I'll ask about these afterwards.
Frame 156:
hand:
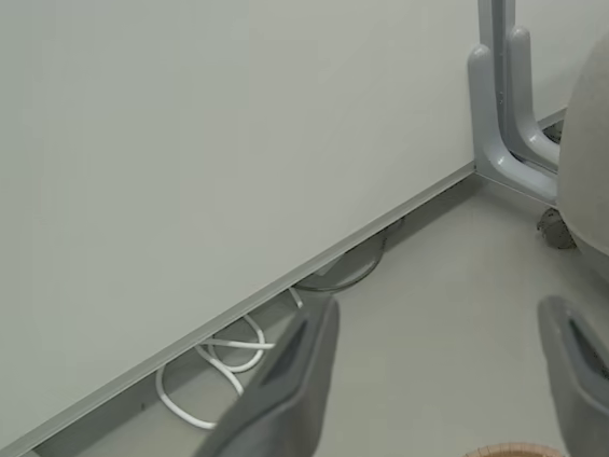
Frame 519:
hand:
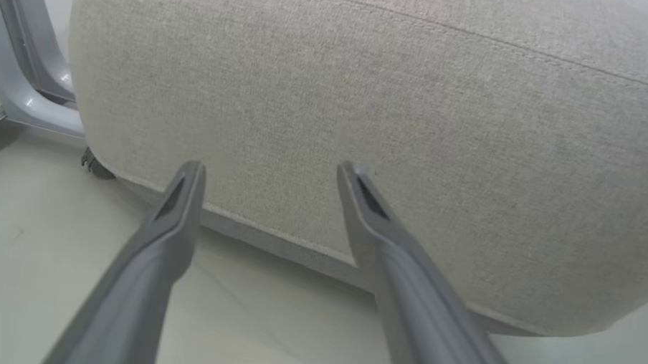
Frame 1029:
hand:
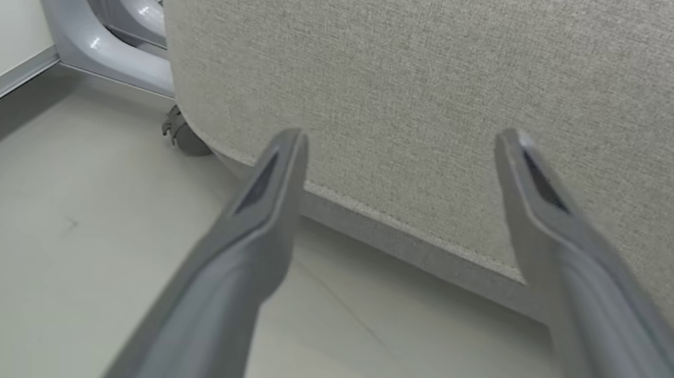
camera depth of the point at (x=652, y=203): 23.6 centimeters
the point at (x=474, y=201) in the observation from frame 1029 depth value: 29.6 centimeters
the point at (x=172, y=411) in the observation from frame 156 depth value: 66.1 centimeters
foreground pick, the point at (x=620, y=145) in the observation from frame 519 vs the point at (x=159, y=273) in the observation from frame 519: The point at (x=159, y=273) in the observation from frame 519
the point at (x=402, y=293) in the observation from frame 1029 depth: 45.3 centimeters
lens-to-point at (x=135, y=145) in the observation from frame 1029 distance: 56.5 centimeters
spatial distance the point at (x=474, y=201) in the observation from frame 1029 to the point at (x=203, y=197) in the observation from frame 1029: 30.9 centimeters
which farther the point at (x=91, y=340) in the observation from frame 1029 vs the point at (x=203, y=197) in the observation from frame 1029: The point at (x=203, y=197) in the observation from frame 1029
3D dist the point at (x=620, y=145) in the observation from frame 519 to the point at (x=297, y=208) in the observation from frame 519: 22.2 centimeters
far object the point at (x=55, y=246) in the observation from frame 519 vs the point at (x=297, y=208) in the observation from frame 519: The point at (x=55, y=246) in the observation from frame 519
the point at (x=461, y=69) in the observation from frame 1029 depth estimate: 24.4 centimeters
